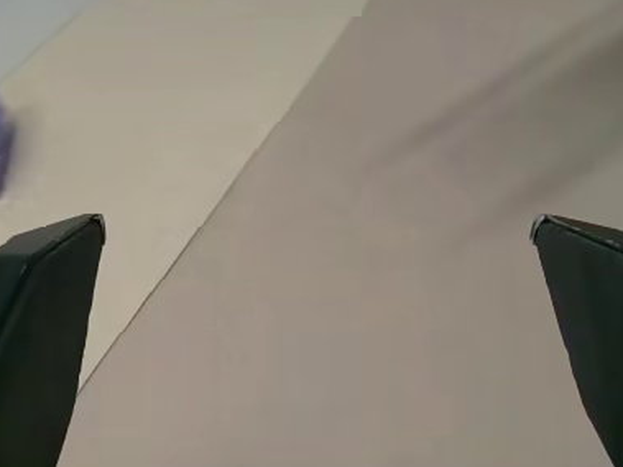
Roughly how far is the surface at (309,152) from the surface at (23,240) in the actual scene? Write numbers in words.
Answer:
Three hundred sixty-six millimetres
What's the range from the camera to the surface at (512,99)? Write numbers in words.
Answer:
Four hundred eighteen millimetres
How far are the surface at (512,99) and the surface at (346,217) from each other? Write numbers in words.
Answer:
One hundred thirty-seven millimetres
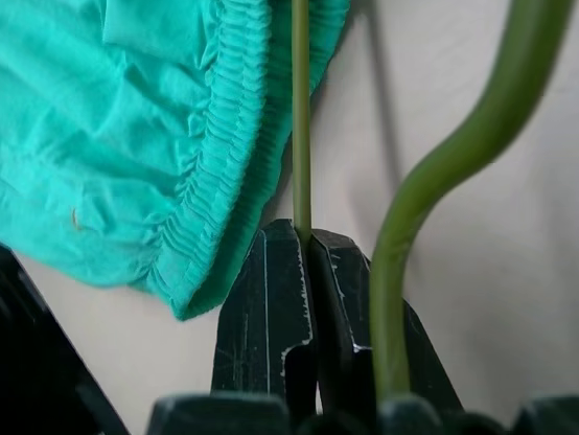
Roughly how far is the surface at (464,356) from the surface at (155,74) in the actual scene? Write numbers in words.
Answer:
One hundred thirty-three millimetres
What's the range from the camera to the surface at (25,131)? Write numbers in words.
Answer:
One hundred eighty-seven millimetres
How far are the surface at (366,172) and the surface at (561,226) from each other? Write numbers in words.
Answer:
Fifty-two millimetres
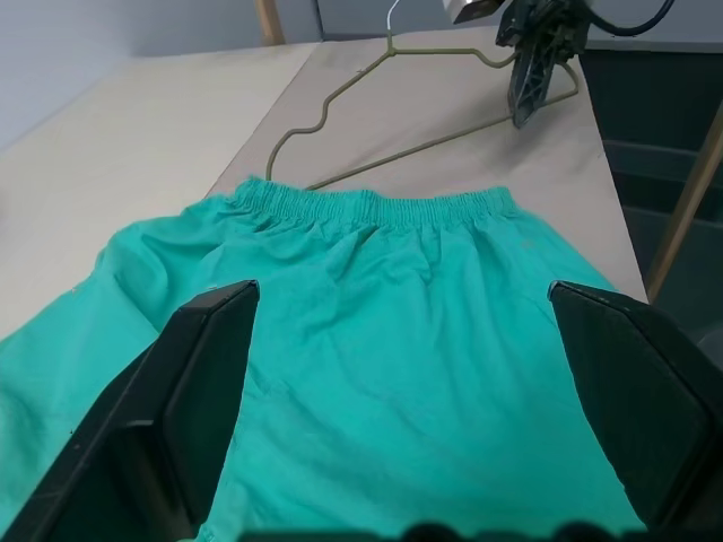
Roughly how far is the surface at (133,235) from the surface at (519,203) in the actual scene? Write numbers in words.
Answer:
Three hundred seventeen millimetres
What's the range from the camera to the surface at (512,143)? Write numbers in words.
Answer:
Four hundred twenty-nine millimetres
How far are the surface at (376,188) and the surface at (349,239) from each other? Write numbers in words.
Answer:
Ninety-eight millimetres
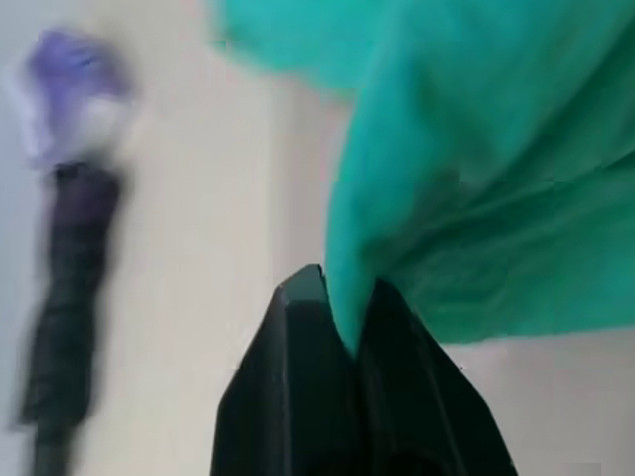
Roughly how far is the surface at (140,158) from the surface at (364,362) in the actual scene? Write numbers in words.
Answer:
Four hundred seventy-four millimetres
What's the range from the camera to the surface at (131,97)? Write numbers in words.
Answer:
Five hundred three millimetres
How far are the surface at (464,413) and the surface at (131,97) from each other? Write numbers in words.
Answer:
Four hundred ninety-six millimetres
